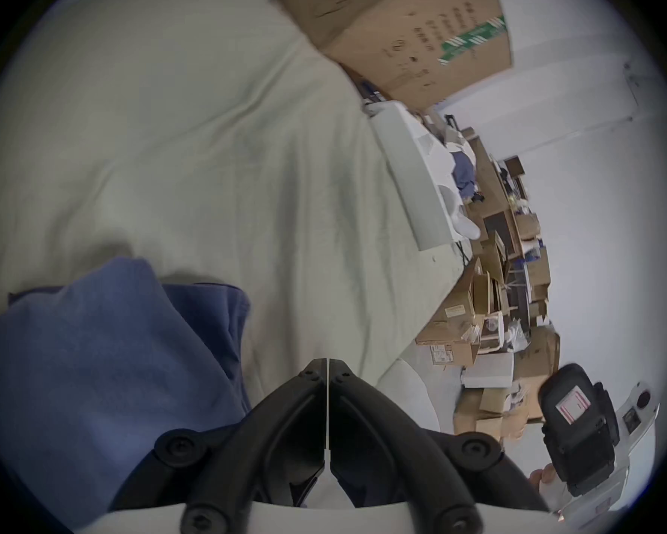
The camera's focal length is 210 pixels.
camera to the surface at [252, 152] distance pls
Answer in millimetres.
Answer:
around 161 millimetres
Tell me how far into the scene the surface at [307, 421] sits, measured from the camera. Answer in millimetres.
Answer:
around 67 millimetres
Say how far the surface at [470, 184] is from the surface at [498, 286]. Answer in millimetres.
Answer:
around 793 millimetres
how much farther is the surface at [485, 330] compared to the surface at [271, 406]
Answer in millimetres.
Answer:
around 1235 millimetres
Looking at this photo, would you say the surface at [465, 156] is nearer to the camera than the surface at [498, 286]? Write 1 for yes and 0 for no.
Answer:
1
